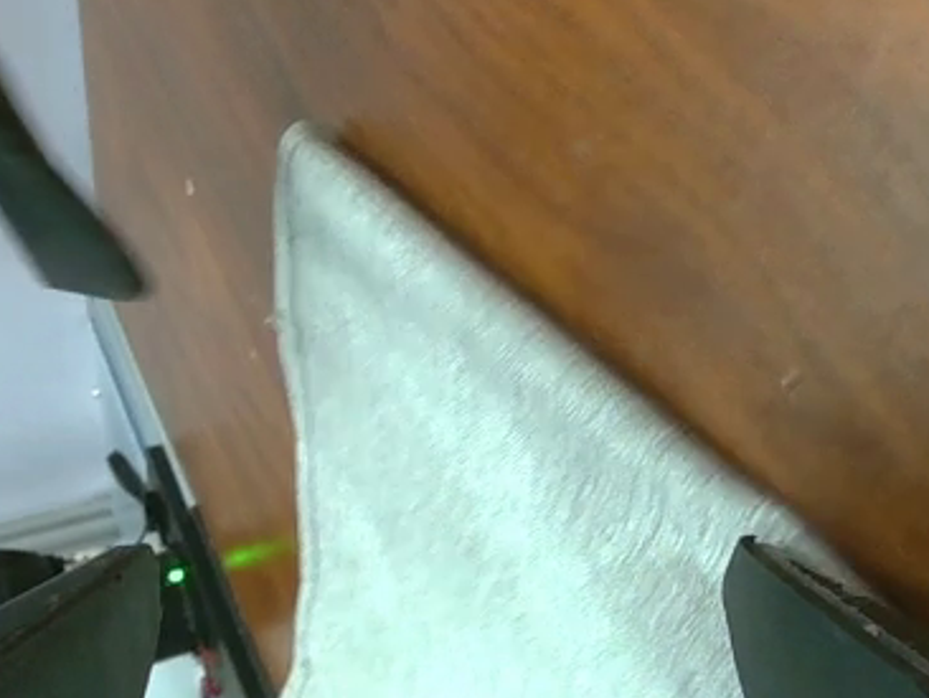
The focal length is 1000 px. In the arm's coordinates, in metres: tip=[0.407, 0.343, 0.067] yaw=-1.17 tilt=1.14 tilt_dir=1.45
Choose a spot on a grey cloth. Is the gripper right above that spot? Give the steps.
Grey cloth: pixel (511, 696)
Spot straight below the gripper: (688, 492)
Gap right in the picture ≈ -0.057 m
Gap up in the picture ≈ -0.083 m
Picture right, in the arm's axes = (cos(yaw), sin(yaw)) = (cos(-1.17), sin(-1.17)) = (0.390, -0.921)
Picture up, in the arm's axes = (-sin(yaw), cos(yaw)) = (0.921, 0.390)
Move = gap right * picture right + gap up * picture up = -0.057 * (0.390, -0.921) + (-0.083) * (0.921, 0.390) = (-0.099, 0.020) m
Goal = tip + move = (0.407, 0.343) + (-0.099, 0.020) = (0.308, 0.363) m
Distance to move = sqrt((-0.099)^2 + 0.020^2) = 0.101 m
Lined up (within 0.02 m)? 0.101 >= 0.02, so no
